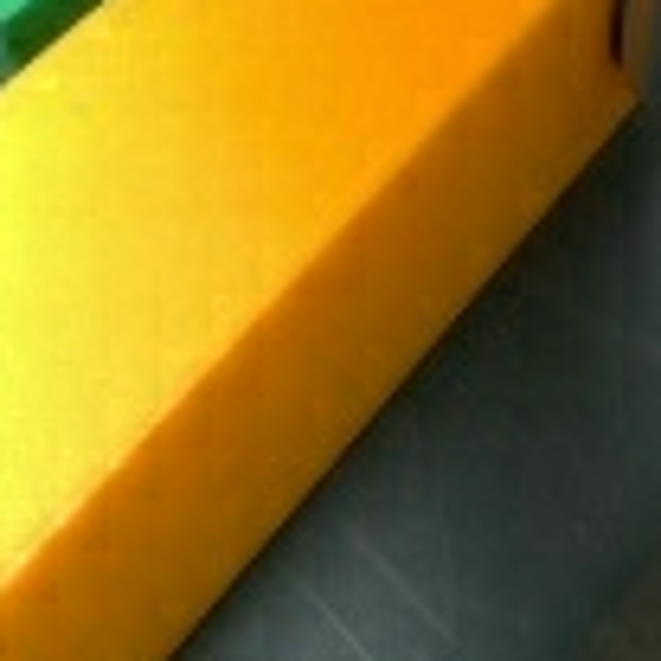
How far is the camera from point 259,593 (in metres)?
0.132

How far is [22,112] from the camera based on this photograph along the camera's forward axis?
0.367ft

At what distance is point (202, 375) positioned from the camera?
10.0cm

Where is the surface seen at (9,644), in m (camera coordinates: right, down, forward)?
(-0.028, 0.021, 0.100)

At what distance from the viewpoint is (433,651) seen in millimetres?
127

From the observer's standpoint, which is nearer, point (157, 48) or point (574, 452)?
point (157, 48)

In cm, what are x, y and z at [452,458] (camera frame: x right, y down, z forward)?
(1.6, 1.3, 13.5)

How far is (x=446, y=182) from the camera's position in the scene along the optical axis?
0.371ft

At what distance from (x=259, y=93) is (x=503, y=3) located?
2.8 cm

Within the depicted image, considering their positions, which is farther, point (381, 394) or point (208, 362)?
point (381, 394)

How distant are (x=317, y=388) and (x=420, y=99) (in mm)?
28

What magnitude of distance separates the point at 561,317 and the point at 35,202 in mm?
71

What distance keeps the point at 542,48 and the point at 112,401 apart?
0.055 metres

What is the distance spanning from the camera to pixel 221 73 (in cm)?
11.1

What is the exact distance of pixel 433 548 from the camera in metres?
0.132

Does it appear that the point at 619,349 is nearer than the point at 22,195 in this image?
No

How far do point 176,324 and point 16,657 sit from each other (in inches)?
1.05

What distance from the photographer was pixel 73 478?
0.320ft

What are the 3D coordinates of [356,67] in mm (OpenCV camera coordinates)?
(3, -22, 110)

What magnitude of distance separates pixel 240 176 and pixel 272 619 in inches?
1.80

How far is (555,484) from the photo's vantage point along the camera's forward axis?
0.434 feet
